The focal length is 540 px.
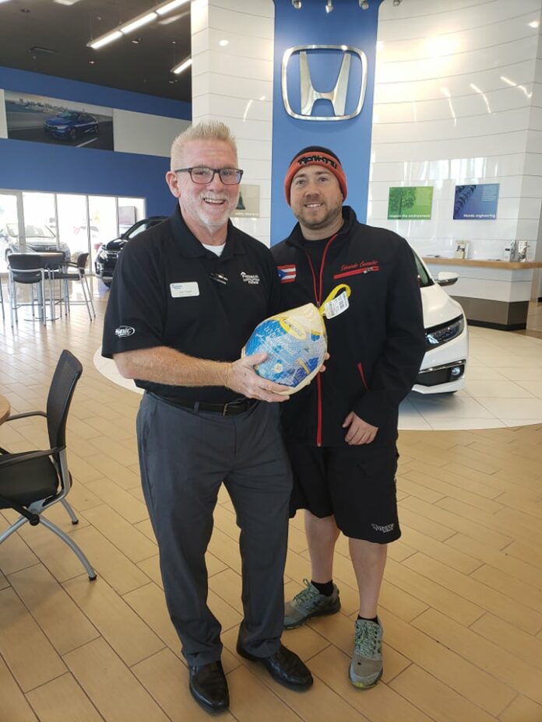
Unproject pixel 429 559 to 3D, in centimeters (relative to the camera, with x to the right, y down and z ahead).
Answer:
(69, 86, 237)

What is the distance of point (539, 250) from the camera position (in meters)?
11.2

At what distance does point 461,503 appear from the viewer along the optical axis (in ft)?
9.37

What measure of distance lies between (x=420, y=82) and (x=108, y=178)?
10201 mm

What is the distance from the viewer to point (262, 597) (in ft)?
5.51

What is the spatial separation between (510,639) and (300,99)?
725 cm

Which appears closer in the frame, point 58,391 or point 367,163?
point 58,391

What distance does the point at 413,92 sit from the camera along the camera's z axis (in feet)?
26.7

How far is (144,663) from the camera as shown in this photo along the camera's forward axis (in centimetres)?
176

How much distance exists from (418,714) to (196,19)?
842 cm

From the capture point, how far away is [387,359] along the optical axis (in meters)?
1.65

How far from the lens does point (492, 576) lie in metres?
2.25

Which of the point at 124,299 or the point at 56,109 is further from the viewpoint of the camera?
the point at 56,109

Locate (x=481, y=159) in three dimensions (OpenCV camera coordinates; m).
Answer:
(3.02, -2.90, 7.80)

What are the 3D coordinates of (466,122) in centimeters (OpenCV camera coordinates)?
(283, -345, 786)

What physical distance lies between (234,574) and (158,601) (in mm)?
332

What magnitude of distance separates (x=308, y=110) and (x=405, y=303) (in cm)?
671

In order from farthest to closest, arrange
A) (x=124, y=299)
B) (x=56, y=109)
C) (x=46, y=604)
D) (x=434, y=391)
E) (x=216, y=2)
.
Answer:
1. (x=56, y=109)
2. (x=216, y=2)
3. (x=434, y=391)
4. (x=46, y=604)
5. (x=124, y=299)

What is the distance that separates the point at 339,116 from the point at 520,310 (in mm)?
3820

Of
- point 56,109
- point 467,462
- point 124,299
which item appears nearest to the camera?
point 124,299

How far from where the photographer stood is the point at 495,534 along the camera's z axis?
101 inches

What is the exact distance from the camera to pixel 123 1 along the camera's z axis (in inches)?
380

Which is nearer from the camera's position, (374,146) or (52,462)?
(52,462)
